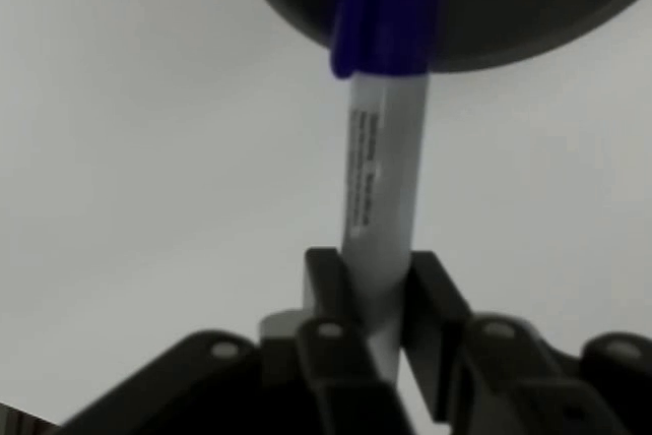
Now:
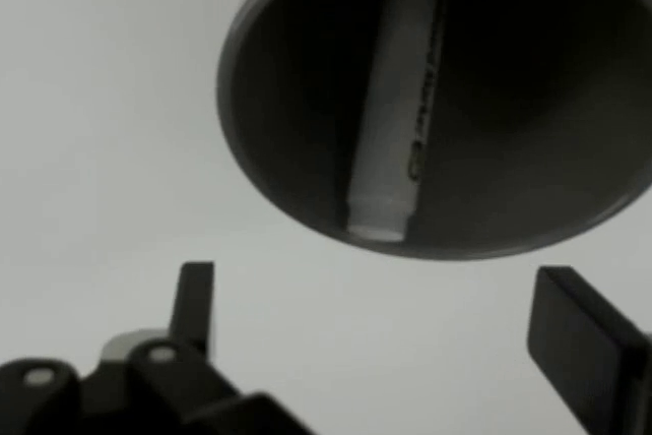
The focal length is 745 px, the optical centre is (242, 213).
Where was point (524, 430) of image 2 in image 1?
hidden
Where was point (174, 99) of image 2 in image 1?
[135, 7]
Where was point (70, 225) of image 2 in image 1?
[31, 177]
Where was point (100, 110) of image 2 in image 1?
[55, 29]
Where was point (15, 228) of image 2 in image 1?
out of view
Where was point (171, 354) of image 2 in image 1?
on the gripper
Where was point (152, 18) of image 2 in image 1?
out of view
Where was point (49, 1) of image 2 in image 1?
out of view
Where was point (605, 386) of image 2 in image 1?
on the gripper
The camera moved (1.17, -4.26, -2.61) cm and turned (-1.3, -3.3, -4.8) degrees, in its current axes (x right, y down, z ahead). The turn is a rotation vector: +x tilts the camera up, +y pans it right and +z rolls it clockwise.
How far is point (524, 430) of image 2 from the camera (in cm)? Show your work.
Match in image 1: hidden, so can't triangulate
Depth ≈ 52.1 cm
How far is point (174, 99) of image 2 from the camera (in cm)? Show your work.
Match in image 1: (135, 7)
Lens distortion: small
With the camera's turn undone = (135, 7) rotated by (1.3, 3.3, 4.8) degrees = (196, -16)
Shift in y = -16 - 99 = -115 px
Pixels from centre = -16 - 213 = -229 px
Depth = (focal length · move down - pixels from centre · move ahead) / shift = (745 · (-4.26) - (-229) · (-2.61)) / (-115) = (-3173.7 - 597.69) / (-115) = -3771.39 / (-115) = 32.8 cm
